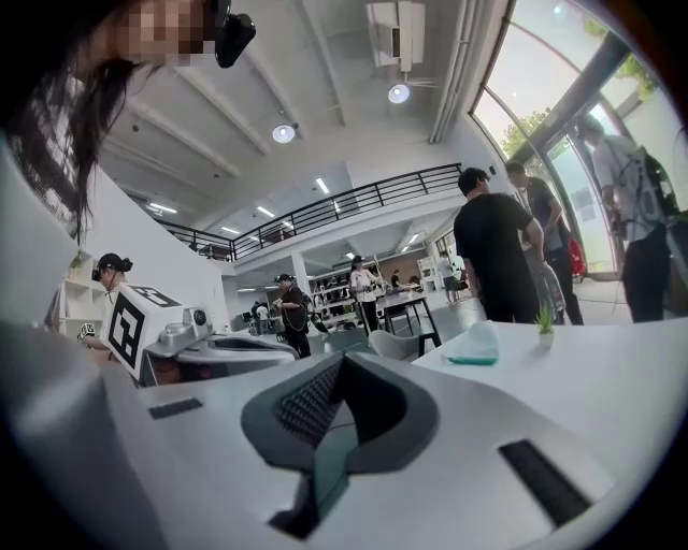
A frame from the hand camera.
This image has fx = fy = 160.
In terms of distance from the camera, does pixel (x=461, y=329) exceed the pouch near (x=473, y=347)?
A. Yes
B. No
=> A
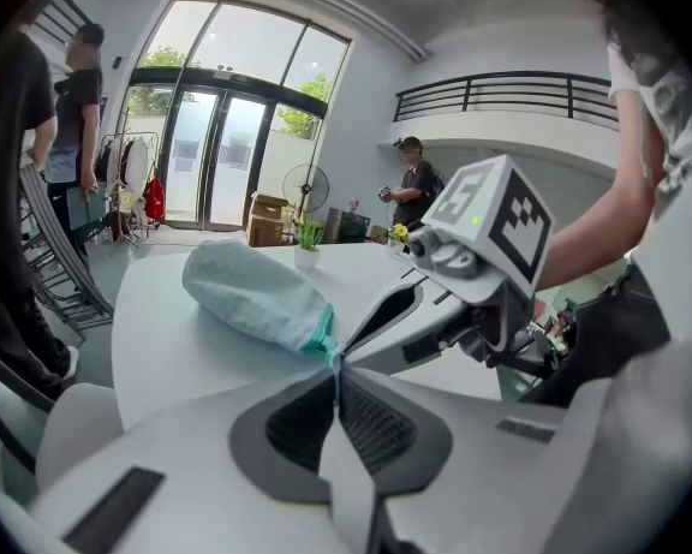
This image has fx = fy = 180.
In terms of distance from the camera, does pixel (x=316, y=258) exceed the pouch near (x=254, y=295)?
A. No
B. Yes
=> B
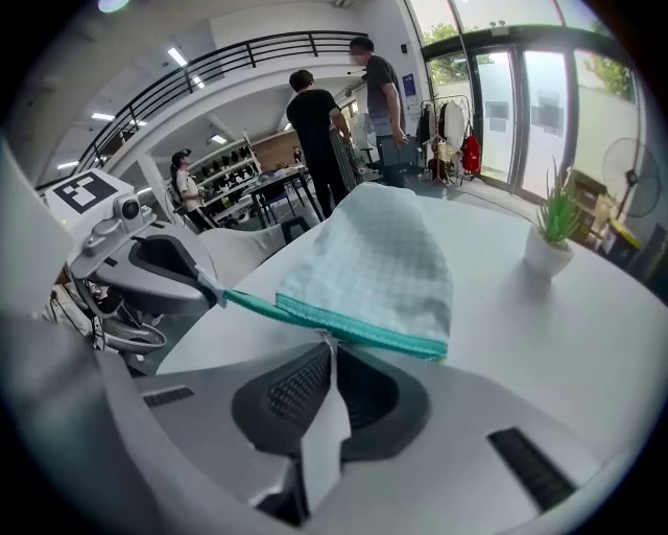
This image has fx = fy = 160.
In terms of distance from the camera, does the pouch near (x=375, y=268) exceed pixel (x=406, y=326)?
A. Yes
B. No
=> A
